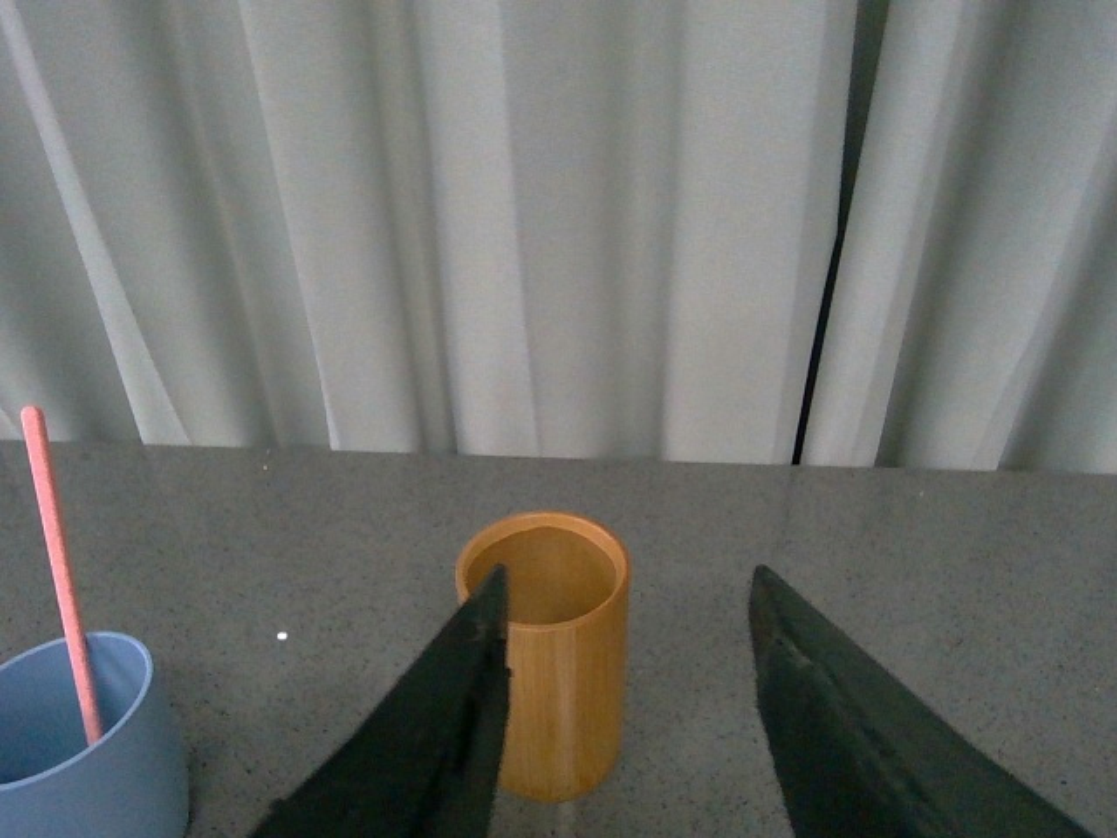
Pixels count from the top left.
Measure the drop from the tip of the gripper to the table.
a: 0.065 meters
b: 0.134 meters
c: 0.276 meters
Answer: c
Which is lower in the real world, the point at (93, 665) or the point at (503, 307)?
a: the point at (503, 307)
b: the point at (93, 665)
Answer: b
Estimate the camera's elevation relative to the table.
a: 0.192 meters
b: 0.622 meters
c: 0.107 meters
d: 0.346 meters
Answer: d
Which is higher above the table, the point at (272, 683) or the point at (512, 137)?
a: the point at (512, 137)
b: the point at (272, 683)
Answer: a
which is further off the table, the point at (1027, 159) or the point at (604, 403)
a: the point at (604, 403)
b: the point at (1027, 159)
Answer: b
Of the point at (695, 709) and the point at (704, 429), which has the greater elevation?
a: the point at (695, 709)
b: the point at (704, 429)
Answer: b
